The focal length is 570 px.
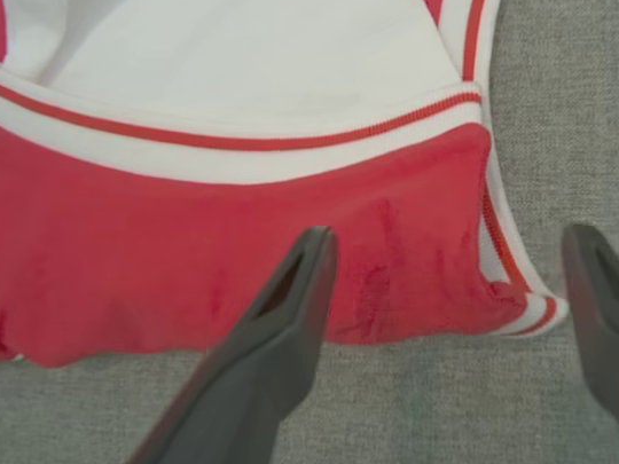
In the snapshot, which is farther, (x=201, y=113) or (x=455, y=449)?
(x=201, y=113)

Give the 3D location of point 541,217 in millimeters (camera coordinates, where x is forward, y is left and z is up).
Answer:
(148, -64, 4)

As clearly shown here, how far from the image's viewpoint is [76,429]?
0.192 meters

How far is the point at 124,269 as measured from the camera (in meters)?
0.166

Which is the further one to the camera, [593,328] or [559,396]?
[559,396]

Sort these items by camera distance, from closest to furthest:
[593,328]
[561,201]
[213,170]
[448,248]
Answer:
1. [593,328]
2. [448,248]
3. [561,201]
4. [213,170]

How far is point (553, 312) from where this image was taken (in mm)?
137

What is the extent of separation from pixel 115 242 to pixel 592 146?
135mm

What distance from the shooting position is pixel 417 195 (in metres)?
0.134

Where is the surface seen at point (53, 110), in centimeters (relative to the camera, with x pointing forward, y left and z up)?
(18.2, 7.4, 3.6)

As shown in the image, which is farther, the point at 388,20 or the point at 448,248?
the point at 388,20

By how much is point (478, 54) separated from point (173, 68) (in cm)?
9.2

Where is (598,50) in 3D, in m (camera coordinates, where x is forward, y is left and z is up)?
(0.149, -0.083, 0.053)

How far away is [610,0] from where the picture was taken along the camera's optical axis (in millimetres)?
150

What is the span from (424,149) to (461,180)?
14 millimetres

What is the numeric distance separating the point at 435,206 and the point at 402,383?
0.178ft

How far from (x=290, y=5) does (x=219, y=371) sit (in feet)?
0.419

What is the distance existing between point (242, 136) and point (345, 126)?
0.100 feet

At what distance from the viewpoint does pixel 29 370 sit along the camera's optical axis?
20.0 cm

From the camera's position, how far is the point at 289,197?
15.6 cm

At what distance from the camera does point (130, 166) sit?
174 mm

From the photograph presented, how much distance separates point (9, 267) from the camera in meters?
0.180

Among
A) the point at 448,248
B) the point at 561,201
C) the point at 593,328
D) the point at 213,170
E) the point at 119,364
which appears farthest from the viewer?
the point at 119,364
